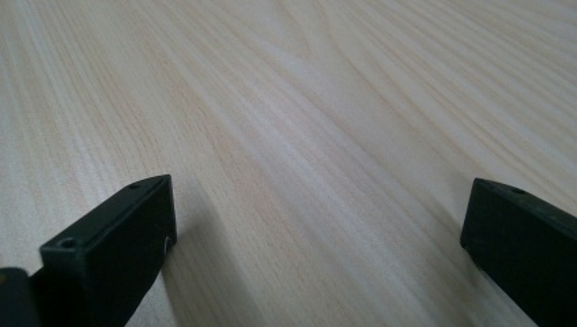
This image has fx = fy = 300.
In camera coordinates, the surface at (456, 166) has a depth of 109 mm.
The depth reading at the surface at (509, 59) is 134 mm.
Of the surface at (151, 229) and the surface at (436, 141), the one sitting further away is the surface at (436, 141).
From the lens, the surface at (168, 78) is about 130 mm away.
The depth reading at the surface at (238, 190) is 106 mm.
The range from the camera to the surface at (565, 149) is 112 mm.
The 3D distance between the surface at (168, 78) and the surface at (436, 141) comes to 115 mm.
